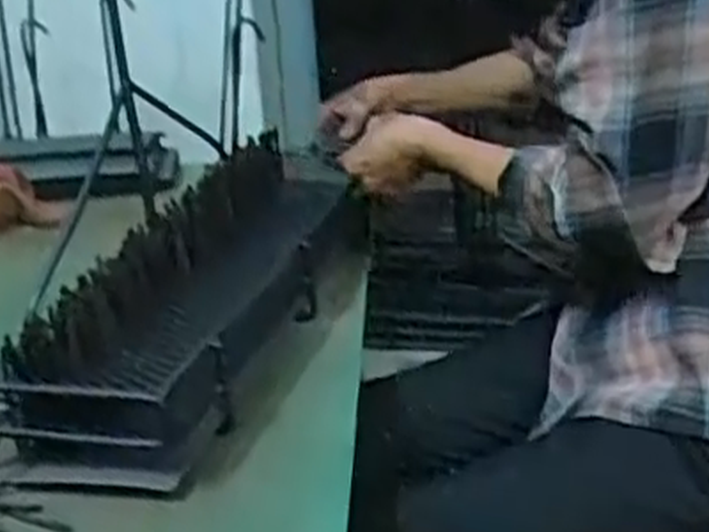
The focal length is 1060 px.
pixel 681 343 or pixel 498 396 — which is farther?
pixel 498 396

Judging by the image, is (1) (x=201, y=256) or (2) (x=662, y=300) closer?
(2) (x=662, y=300)

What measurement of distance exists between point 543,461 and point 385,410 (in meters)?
0.216

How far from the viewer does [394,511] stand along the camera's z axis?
0.910 metres

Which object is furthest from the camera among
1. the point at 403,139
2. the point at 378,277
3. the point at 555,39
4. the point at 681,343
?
the point at 378,277

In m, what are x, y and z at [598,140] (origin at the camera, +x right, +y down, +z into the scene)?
(0.181, -0.093, 0.789)

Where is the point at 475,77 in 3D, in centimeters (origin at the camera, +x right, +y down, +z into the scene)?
(13.9, -21.7, 121.7)

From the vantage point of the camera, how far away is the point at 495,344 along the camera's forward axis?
3.436 feet

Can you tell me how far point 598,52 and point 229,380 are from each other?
375 mm

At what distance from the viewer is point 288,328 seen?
972 millimetres

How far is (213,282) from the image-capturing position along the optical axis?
0.954 metres

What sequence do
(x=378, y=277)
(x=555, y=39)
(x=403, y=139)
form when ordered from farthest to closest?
(x=378, y=277) → (x=555, y=39) → (x=403, y=139)

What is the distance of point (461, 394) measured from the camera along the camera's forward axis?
103.2 centimetres

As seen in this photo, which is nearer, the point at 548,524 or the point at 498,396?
the point at 548,524

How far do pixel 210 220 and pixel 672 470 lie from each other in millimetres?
467

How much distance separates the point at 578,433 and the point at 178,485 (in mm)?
318

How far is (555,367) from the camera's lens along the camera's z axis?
39.15 inches

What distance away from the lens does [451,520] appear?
0.897 meters

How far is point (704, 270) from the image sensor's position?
0.837 meters

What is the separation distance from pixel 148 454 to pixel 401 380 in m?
0.377

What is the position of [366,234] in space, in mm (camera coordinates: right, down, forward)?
(14, -37, 1251)

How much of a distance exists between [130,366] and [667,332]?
41.2 centimetres

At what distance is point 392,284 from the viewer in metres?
1.316
